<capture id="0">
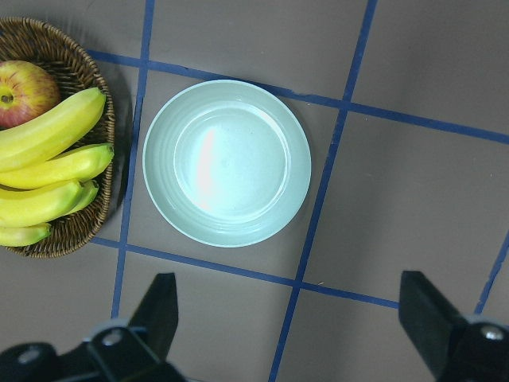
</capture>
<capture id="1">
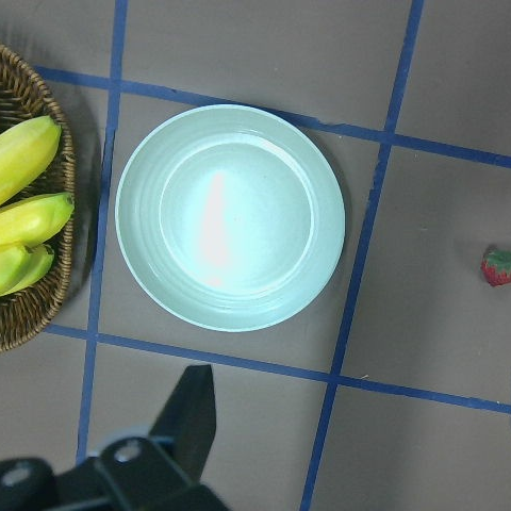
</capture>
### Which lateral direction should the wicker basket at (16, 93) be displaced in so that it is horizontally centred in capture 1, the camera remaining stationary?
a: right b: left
a: right

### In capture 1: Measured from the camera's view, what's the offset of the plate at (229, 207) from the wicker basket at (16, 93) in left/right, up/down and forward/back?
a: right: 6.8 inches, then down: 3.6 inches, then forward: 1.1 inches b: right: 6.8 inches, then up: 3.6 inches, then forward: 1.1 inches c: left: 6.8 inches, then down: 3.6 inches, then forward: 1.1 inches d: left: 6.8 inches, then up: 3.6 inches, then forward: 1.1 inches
a: right: 6.8 inches, then down: 3.6 inches, then forward: 1.1 inches

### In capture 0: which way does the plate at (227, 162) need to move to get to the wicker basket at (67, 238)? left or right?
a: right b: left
b: left

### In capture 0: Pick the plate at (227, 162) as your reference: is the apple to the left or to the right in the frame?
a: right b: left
b: left

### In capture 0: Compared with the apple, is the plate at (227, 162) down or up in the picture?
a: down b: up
a: down

